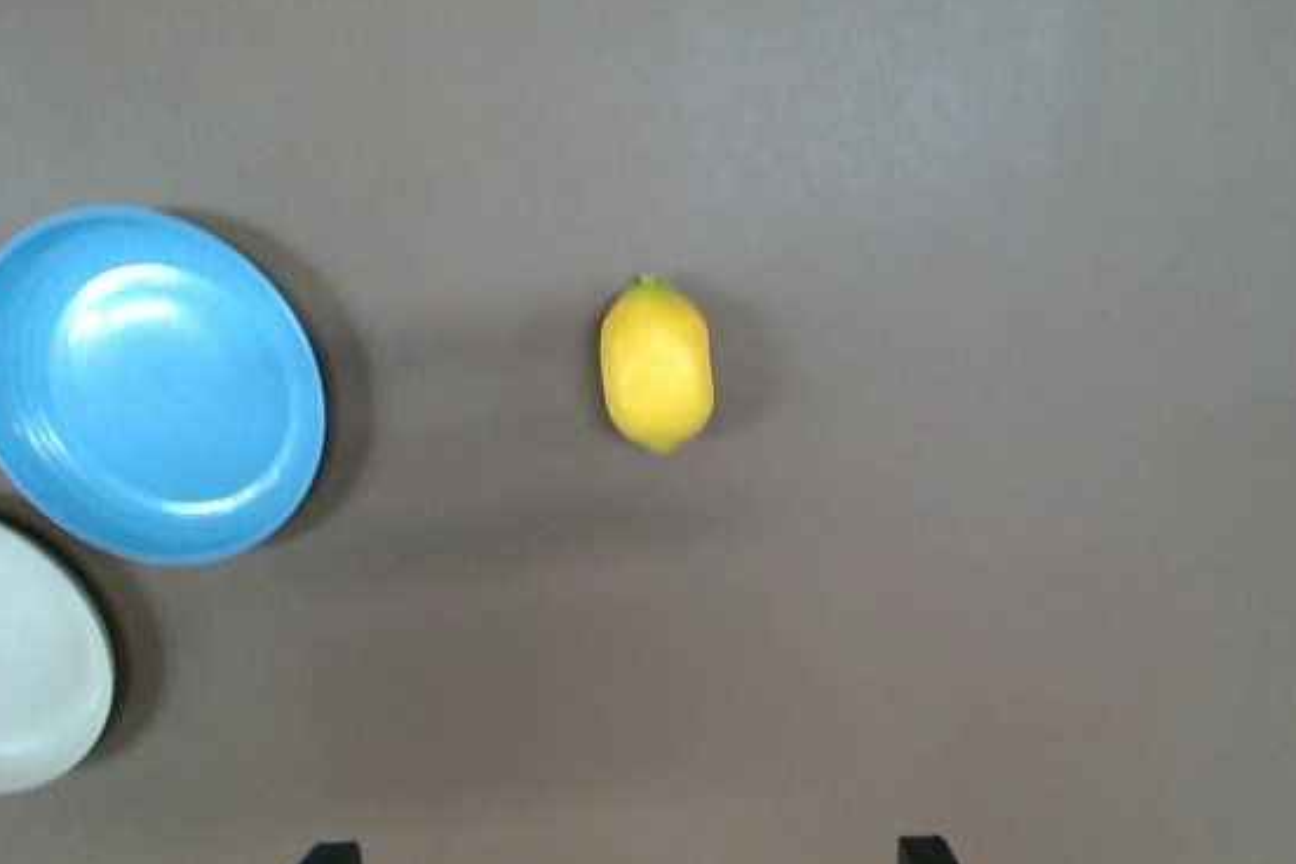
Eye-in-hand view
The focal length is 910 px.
Check the length of the lemon at [653, 367]. Give it in cm. About 9.1 cm.
So how far away from us is the lemon at [653, 367] in this picture in cm? About 45.9 cm.
How wide must the gripper open to fit around the lemon at [653, 367] in cm? About 5.8 cm.
